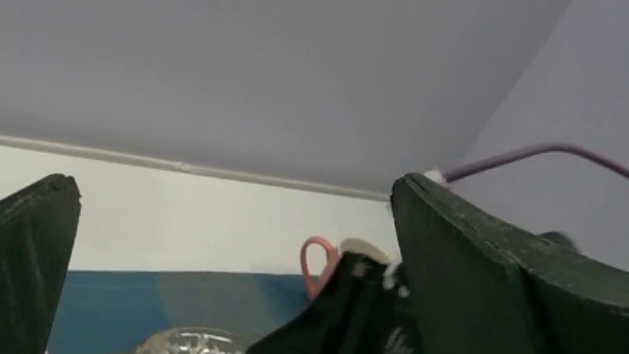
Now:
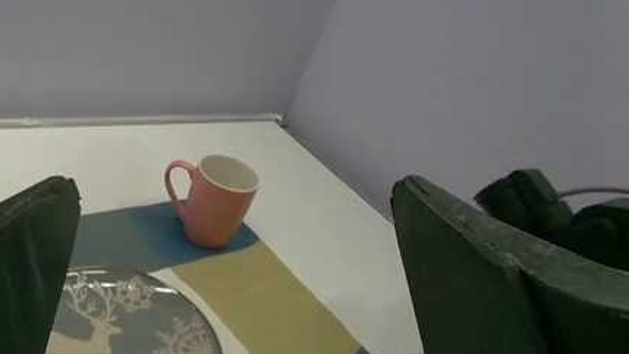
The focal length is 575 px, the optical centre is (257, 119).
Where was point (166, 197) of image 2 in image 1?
[298, 271]
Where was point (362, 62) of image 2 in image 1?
[531, 165]
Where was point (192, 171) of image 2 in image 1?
[330, 250]
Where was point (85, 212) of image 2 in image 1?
[216, 269]
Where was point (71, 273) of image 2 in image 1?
[190, 332]
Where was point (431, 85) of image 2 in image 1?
[612, 207]
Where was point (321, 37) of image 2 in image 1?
[488, 130]
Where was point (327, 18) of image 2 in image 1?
[498, 111]
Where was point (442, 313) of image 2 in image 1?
on the gripper
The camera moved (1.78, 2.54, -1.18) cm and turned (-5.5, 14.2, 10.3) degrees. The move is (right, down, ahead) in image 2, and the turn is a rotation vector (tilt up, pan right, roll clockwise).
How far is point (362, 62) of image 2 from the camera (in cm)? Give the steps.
In image 1: (531, 165)
Lens distortion: small
With the camera's turn undone = (531, 165) rotated by (5.5, -14.2, -10.3) degrees = (371, 75)
Parallax in y = 75 - 62 = 13 px
Pixels from centre = 75 - 119 = -44 px
Depth = (focal length * move down - pixels from centre * move ahead) / parallax = (575 * 2.54 - (-44) * (-1.18)) / 13 = (1460.5 - 51.92) / 13 = 1408.58 / 13 = 108.4 cm
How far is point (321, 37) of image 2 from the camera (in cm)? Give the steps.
In image 1: (488, 130)
Lens distortion: small
With the camera's turn undone = (488, 130) rotated by (5.5, -14.2, -10.3) degrees = (330, 49)
Parallax in y = 49 - 37 = 12 px
Pixels from centre = 49 - 119 = -70 px
Depth = (focal length * move down - pixels from centre * move ahead) / parallax = (575 * 2.54 - (-70) * (-1.18)) / 12 = (1460.5 - 82.6) / 12 = 1377.9 / 12 = 114.8 cm
